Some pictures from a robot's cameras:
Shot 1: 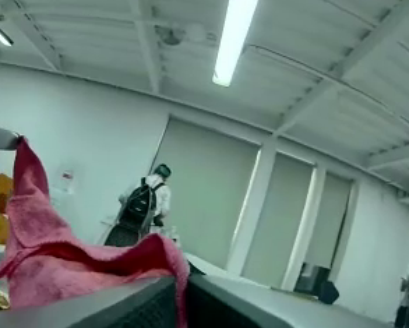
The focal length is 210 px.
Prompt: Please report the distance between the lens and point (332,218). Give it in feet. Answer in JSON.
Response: {"answer_ft": 11.4}

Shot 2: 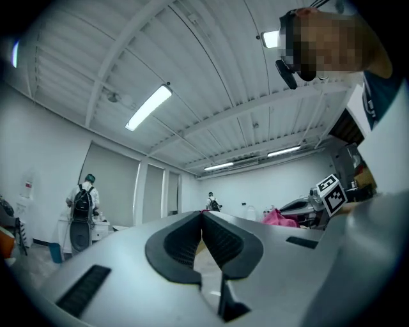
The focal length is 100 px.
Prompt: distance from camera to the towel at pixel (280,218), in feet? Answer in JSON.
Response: {"answer_ft": 0.6}

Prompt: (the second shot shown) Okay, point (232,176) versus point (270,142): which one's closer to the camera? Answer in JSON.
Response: {"answer": "point (270,142)"}

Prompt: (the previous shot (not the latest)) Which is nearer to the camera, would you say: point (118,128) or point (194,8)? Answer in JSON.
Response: {"answer": "point (194,8)"}

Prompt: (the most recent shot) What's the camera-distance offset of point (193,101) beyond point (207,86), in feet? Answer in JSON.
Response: {"answer_ft": 0.9}

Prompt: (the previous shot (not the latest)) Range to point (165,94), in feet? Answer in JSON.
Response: {"answer_ft": 10.2}

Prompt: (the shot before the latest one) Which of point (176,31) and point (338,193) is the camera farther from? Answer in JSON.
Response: {"answer": "point (338,193)"}

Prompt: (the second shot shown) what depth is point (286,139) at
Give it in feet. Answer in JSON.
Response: {"answer_ft": 8.2}

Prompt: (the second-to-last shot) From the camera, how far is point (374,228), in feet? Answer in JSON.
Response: {"answer_ft": 10.8}

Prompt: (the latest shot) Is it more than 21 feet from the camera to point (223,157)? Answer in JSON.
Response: {"answer": false}

